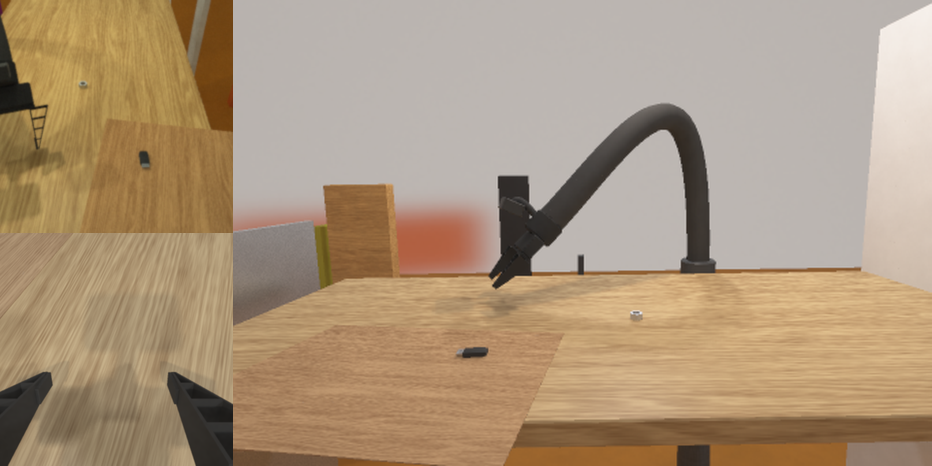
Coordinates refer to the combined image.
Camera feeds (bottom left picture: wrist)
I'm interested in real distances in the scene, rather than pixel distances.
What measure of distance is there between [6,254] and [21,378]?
165 millimetres

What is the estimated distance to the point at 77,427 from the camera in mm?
161

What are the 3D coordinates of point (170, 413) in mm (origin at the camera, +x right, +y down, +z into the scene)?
(45, 53, 161)

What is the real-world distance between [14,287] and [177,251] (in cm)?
19.5

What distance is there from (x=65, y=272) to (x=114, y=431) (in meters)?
0.182

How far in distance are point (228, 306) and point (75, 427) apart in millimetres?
190

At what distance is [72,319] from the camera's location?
0.673ft

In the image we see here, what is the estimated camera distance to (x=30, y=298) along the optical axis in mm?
220

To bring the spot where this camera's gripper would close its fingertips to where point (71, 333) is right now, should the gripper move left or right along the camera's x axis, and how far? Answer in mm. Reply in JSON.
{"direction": "left", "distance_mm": 40}

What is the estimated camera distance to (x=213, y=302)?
205 millimetres

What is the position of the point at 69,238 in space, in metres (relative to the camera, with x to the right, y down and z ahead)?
(-0.061, -0.143, 0.258)

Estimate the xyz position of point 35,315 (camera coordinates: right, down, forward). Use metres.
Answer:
(-0.084, -0.035, 0.210)

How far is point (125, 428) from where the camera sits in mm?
159

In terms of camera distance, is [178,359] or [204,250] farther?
[204,250]

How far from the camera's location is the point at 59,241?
0.255 metres

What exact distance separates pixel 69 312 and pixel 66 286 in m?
0.036

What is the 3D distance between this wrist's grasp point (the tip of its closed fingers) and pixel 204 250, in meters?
0.208

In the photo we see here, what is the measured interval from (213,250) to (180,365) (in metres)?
0.160

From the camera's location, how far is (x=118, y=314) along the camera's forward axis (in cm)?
20.5

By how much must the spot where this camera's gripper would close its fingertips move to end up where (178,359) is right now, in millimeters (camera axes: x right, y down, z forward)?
(62, -10, 46)

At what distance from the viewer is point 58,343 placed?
194 millimetres

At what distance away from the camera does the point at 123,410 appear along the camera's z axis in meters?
0.165

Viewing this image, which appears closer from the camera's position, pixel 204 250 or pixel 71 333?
pixel 71 333
